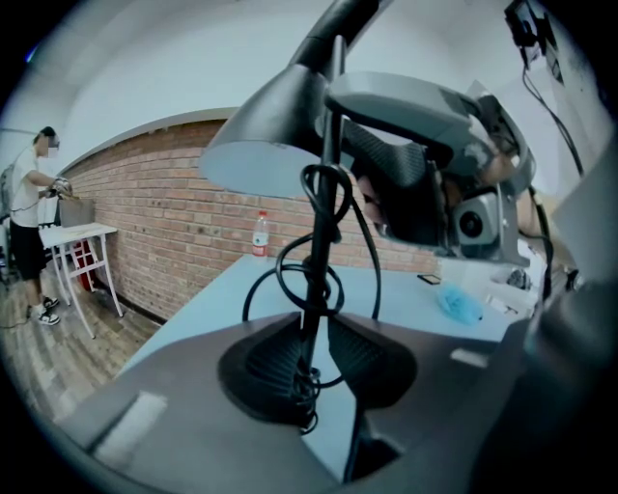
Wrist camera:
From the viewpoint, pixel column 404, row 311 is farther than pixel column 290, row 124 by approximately 30.9cm.
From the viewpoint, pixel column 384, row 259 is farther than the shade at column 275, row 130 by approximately 67.9cm.
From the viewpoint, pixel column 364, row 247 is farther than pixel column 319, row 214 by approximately 64.9cm.
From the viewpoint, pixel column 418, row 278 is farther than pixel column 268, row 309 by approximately 34.8cm.
